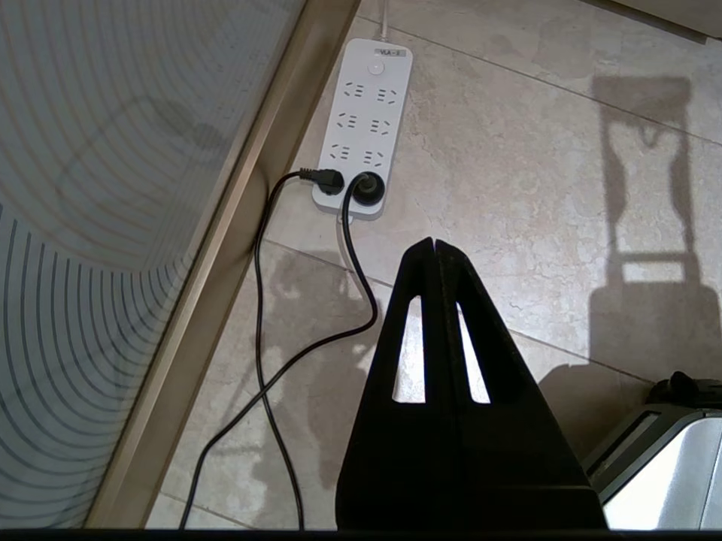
Camera-to-pixel (620, 370) range? A rough figure will do. Tell me briefly.
Roughly 58 cm.
Camera-to-pixel (590, 382) range? A rough figure will do. Tell me briefly.
Roughly 58 cm.
Camera-to-pixel (269, 75) range? A rough figure will do. Tell me briefly.
Roughly 51 cm.
